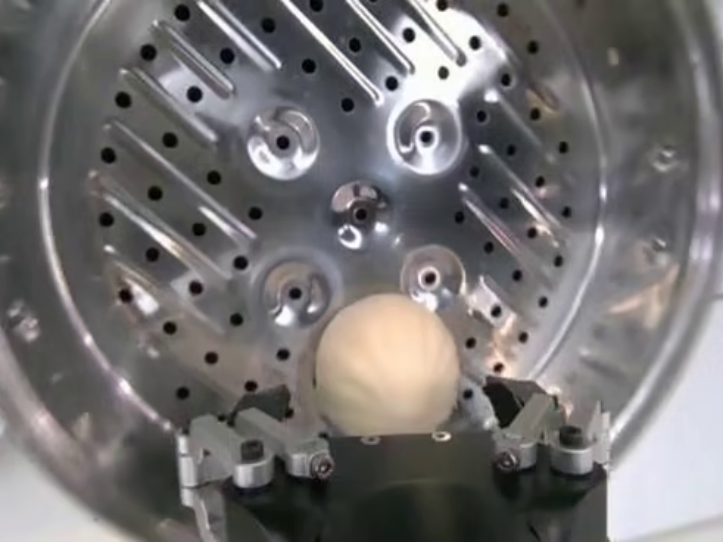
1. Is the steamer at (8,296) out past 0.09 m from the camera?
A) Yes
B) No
A)
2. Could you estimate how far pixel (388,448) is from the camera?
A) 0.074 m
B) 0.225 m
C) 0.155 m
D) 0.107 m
C)
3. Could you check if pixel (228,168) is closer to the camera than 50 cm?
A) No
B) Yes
B)
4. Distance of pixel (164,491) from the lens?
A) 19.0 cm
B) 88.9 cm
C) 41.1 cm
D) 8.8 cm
A)
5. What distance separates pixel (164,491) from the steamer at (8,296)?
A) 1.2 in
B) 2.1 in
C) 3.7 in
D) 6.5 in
C)
